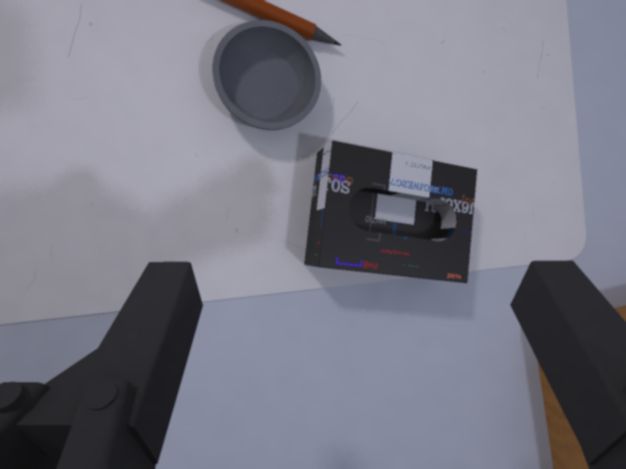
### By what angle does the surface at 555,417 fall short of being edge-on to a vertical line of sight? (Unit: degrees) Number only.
0

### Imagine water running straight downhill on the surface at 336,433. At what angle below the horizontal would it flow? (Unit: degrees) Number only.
0

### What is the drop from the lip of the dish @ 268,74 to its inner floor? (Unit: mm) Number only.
12

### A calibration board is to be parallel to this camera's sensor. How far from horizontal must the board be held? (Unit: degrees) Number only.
16

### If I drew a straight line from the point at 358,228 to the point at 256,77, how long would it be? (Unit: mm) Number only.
91

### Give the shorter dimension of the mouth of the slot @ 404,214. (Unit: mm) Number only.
21

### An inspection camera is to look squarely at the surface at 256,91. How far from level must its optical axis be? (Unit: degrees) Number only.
90

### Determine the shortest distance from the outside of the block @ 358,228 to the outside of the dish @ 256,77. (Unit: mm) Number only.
16

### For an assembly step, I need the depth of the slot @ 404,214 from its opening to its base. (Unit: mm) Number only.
12

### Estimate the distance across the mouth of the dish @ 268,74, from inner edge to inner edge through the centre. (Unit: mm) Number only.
46

